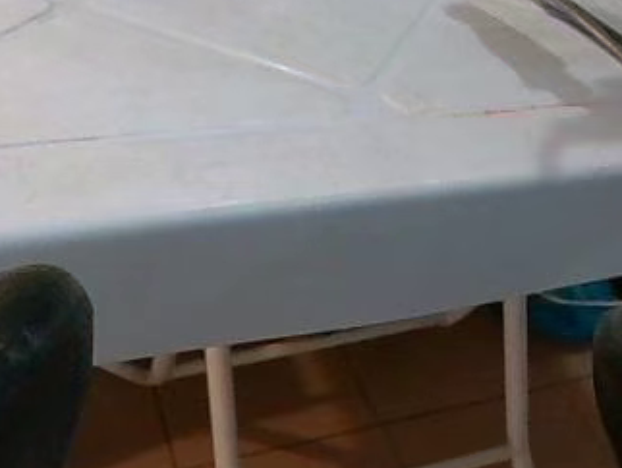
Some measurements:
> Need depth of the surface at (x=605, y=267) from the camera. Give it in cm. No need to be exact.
22 cm
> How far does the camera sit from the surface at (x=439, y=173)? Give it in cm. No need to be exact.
19 cm
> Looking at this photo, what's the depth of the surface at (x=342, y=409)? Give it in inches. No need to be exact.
42 in
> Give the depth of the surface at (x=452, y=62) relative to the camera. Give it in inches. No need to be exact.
9 in
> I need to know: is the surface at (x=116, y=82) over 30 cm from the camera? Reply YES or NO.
NO
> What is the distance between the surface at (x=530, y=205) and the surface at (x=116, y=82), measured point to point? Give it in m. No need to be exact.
0.11 m
